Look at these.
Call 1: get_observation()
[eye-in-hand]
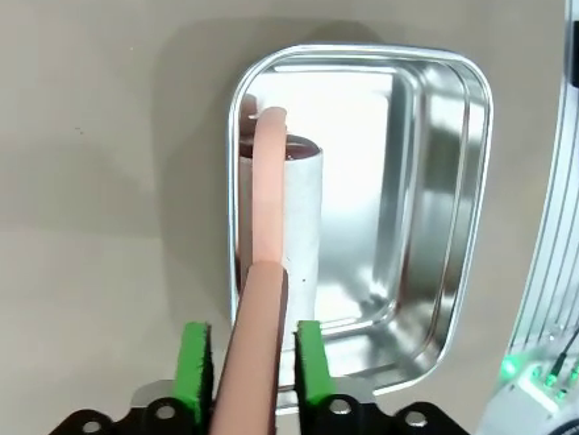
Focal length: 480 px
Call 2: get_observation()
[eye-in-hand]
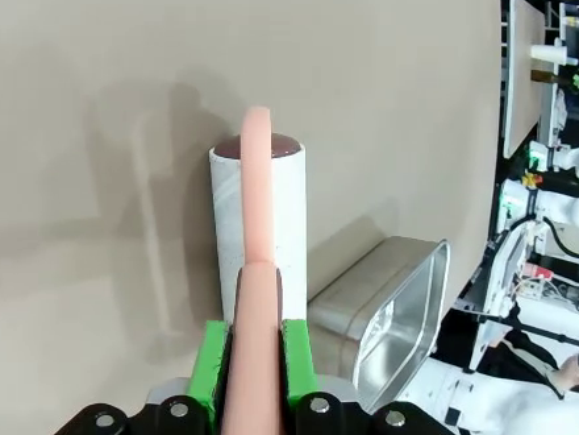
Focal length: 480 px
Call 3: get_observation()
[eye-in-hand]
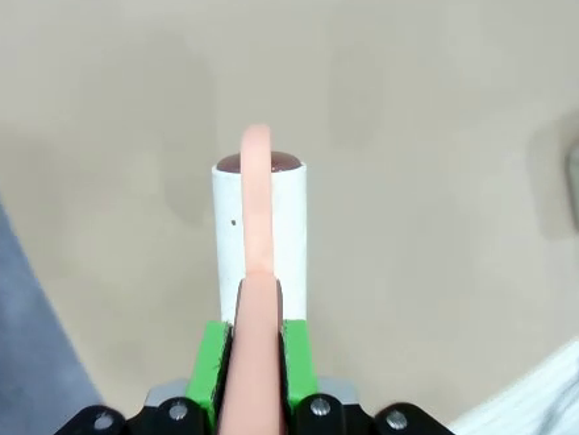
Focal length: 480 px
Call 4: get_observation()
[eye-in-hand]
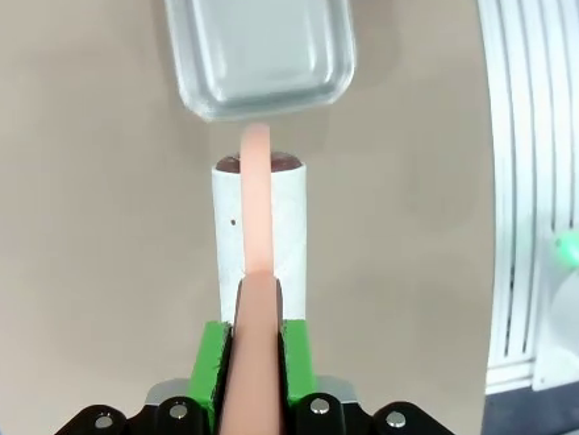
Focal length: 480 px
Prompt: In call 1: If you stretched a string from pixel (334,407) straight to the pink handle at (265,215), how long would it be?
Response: approx. 0.095 metres

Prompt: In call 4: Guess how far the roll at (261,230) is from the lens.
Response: approx. 0.178 metres

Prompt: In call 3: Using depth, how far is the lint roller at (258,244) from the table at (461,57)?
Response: approx. 0.342 metres

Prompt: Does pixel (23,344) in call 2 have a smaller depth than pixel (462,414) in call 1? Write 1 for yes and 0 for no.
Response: 1

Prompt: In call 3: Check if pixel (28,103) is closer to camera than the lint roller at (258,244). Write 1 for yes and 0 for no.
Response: 0

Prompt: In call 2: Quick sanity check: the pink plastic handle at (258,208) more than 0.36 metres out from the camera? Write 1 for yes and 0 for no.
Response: 0

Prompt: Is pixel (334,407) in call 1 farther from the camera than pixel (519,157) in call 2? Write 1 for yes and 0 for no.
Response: 0

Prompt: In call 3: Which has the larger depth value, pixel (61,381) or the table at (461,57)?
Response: pixel (61,381)

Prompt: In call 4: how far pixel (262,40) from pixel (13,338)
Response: approx. 0.405 metres

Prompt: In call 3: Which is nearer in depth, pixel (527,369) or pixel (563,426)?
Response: pixel (527,369)

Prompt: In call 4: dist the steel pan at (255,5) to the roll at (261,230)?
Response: approx. 0.260 metres

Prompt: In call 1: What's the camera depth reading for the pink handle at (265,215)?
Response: approx. 0.185 metres

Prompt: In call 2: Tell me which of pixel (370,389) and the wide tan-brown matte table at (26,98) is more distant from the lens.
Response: pixel (370,389)

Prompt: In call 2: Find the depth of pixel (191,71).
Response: approx. 0.207 metres

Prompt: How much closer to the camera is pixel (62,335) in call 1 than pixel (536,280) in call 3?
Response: 0.232 metres

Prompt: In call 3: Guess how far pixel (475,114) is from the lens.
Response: approx. 0.433 metres

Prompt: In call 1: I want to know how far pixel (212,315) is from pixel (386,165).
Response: approx. 0.132 metres

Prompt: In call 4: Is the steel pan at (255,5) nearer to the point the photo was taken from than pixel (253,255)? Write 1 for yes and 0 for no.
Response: 0

